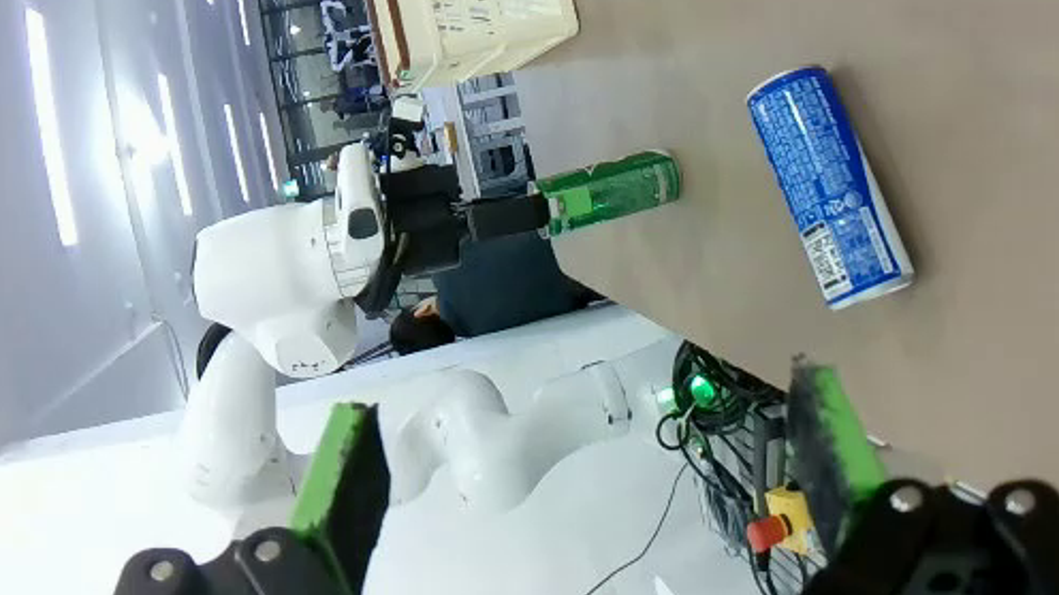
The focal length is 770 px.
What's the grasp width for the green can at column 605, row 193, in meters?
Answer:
About 0.049m across.
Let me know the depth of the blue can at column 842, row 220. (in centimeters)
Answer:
Maybe 39.6cm.
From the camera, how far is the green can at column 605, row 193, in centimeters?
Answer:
66.6cm or so.
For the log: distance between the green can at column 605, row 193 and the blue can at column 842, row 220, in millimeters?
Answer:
Close to 297mm.
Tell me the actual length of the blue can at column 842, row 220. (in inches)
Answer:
5.2in.
